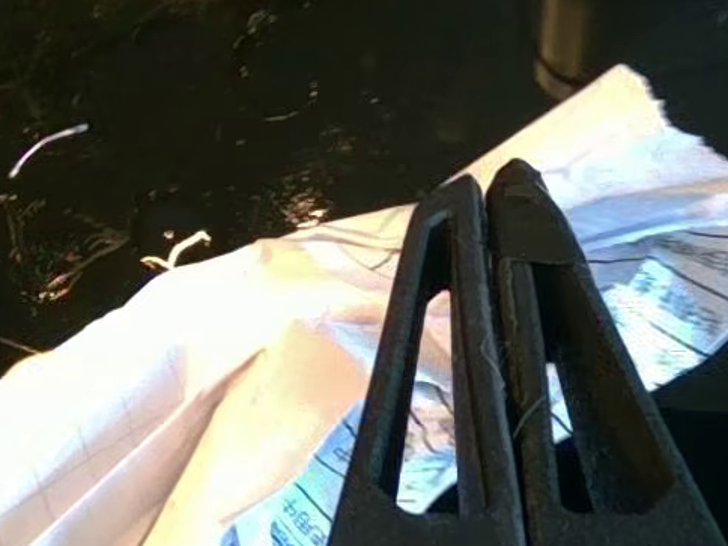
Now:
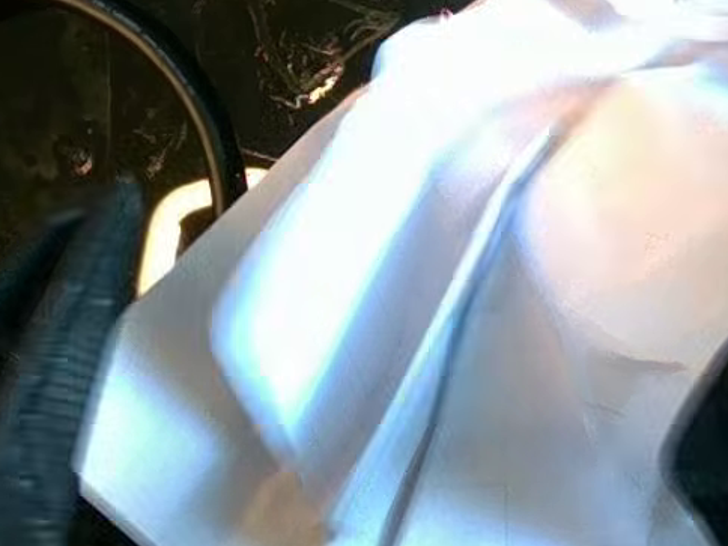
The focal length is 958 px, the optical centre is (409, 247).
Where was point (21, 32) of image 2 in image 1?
out of view
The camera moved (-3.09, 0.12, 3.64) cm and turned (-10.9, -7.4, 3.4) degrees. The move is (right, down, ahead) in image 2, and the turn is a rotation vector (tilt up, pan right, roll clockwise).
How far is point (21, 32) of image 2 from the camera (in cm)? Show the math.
In image 1: out of view, so can't triangulate
Depth ≈ 18.3 cm
